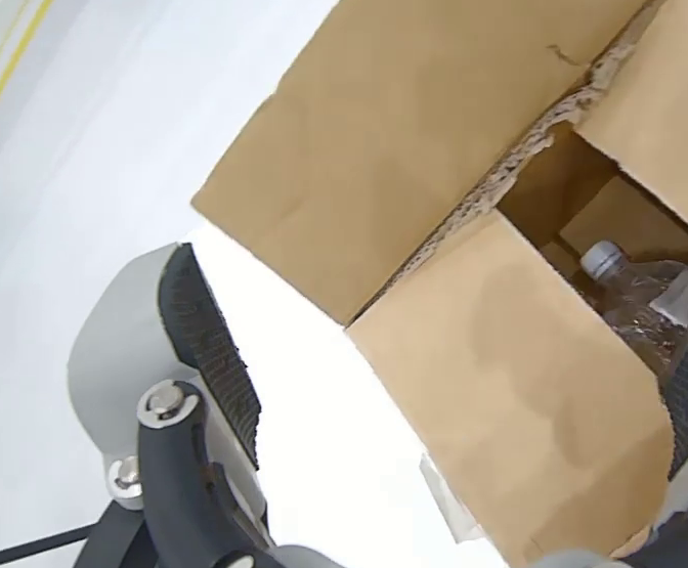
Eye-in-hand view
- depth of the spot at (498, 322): 26.4 cm
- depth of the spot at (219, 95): 167.7 cm
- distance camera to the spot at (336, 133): 28.1 cm
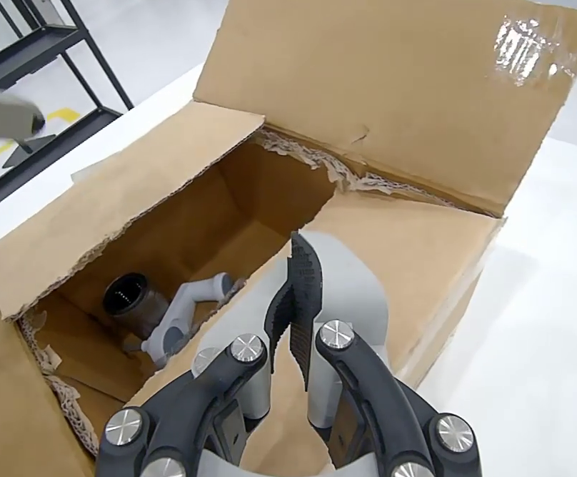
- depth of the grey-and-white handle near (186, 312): 33.1 cm
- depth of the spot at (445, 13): 21.7 cm
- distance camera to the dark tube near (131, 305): 31.9 cm
